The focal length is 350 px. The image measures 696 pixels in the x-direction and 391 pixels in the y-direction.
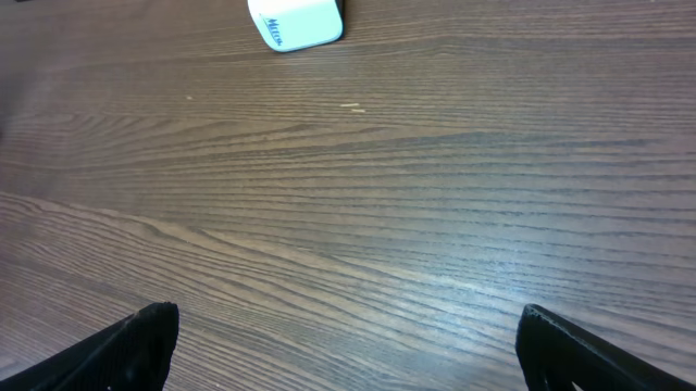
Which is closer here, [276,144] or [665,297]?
[665,297]

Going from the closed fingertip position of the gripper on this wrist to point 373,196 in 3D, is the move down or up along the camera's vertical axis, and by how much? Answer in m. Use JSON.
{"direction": "up", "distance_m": 0.033}

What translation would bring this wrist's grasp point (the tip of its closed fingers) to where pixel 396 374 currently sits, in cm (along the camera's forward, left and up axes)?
(14.4, -3.5, -8.8)

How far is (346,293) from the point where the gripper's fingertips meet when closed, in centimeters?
18.0

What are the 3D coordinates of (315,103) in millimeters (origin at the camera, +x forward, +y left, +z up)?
(353, 29, 90)

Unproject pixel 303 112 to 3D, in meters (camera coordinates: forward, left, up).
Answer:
(0.353, 0.041, 0.082)

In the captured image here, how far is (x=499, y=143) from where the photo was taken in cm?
27.6

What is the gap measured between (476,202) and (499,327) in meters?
0.09

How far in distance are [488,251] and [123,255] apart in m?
0.35

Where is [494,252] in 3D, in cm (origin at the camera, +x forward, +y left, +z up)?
(24.8, -10.5, -4.1)

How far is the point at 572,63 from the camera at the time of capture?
283 mm

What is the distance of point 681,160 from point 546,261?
11.1 cm

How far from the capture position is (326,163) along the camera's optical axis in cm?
32.2

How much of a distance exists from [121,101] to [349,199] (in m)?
0.36

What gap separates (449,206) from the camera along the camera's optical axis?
27.0cm

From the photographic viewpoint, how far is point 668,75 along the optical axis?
25.6 cm

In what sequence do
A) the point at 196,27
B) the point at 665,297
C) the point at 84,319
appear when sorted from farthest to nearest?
the point at 196,27 > the point at 84,319 > the point at 665,297

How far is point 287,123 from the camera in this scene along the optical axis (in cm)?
35.5

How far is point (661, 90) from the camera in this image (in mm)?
253

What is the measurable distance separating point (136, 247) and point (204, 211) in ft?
0.28

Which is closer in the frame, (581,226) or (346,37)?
(581,226)

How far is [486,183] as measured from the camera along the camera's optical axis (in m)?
0.27

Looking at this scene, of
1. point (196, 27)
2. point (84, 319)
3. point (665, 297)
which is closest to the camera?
point (665, 297)

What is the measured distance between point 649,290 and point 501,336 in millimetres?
91

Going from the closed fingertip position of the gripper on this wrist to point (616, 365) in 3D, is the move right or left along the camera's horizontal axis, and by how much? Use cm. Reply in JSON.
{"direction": "right", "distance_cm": 4.8}

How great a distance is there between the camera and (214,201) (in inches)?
13.65

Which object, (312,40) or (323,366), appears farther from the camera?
(312,40)
